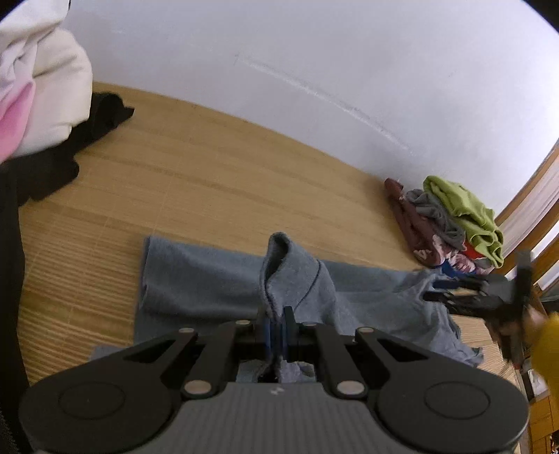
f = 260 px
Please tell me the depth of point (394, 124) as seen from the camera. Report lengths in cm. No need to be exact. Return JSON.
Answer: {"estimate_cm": 67}
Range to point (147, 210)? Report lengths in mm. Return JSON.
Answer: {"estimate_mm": 316}
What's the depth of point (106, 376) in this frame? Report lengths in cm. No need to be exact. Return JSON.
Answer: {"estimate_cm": 6}
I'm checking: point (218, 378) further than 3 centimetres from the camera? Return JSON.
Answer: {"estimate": true}
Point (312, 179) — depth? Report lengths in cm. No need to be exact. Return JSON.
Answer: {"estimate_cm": 59}
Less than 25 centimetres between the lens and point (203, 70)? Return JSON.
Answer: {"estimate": false}
